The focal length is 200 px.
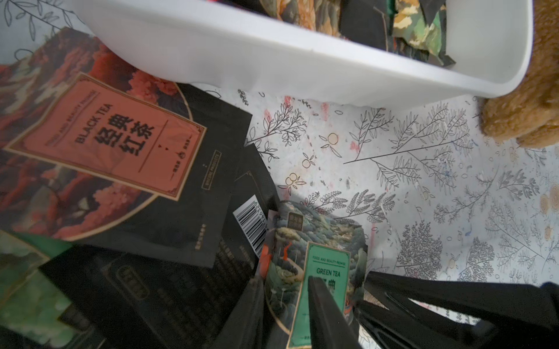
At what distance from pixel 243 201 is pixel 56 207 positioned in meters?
0.07

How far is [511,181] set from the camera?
0.24m

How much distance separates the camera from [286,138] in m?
0.13

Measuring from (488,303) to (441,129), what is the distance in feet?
0.49

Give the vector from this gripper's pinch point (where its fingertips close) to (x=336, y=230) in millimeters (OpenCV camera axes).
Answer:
(34, -18, 33)

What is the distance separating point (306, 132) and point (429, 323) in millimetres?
134

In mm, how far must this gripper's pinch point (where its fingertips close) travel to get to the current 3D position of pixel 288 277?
5

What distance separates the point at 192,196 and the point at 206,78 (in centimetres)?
5.3

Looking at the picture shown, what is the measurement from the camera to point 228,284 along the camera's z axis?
90mm

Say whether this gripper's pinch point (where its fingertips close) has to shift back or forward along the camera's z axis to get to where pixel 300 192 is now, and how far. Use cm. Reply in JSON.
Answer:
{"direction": "forward", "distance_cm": 3.6}

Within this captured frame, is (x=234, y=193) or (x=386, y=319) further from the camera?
(x=386, y=319)

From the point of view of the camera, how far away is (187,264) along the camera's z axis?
82mm

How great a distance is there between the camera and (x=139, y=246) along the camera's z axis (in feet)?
0.24

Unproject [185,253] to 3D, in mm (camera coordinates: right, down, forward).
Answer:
(-40, 30, 82)

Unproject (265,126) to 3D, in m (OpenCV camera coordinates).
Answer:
(-0.011, -0.029, 0.122)

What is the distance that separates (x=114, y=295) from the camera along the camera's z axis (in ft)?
0.23

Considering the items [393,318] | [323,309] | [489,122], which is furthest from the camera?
[489,122]

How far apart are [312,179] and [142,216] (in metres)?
0.10

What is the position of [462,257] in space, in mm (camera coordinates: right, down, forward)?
(183, 78, 201)

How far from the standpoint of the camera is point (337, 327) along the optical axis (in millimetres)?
63

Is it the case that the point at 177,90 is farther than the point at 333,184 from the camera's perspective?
No

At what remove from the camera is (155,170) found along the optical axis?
8.2 cm

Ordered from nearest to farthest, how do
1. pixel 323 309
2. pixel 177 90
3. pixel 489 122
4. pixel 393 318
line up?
pixel 323 309, pixel 177 90, pixel 393 318, pixel 489 122

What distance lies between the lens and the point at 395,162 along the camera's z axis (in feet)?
0.55

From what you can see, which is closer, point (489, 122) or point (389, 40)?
point (389, 40)

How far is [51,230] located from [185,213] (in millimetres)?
39

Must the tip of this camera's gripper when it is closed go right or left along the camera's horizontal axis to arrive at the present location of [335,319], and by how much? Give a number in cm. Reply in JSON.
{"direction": "right", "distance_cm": 1.8}
